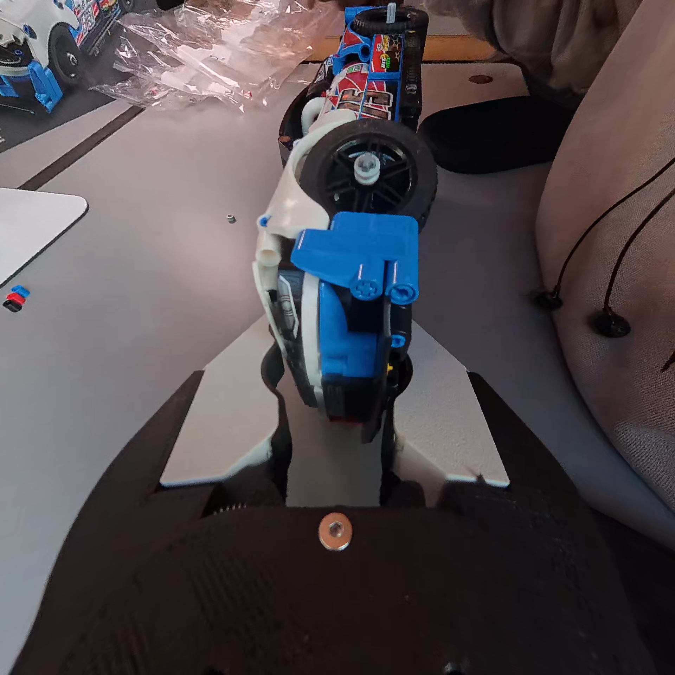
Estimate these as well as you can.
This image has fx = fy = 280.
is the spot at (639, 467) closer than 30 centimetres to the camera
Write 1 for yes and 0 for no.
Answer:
1
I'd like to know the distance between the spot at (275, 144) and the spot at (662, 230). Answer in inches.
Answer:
15.1 inches
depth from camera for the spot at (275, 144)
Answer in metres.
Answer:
0.366 metres
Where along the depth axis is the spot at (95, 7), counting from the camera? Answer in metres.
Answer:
0.419 metres
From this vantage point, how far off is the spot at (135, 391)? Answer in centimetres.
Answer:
18.8 centimetres
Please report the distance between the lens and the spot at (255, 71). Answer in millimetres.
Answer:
440 millimetres
